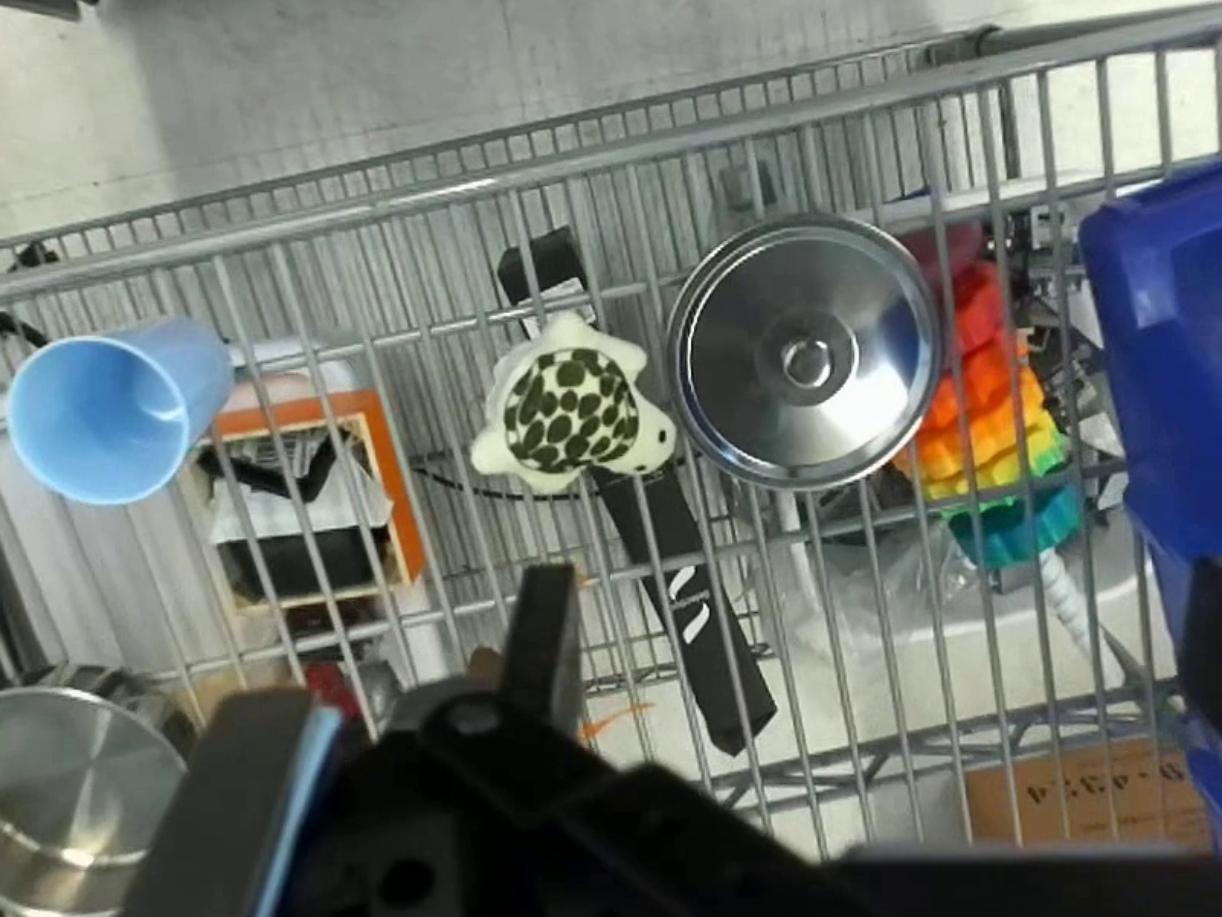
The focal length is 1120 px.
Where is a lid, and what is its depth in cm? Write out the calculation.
Location: (804, 370)
Endpoints: (675, 396), (934, 309)
Span in the image = √((934 − 675)² + (396 − 309)²) = 273 px
Actual span ≈ 9.2 cm
Depth = focal length × actual span / span in the image = 1120 × 9.2 / 273 = 37.7 cm
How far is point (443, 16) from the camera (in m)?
1.046
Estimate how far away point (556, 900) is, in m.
0.096
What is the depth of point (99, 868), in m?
0.424
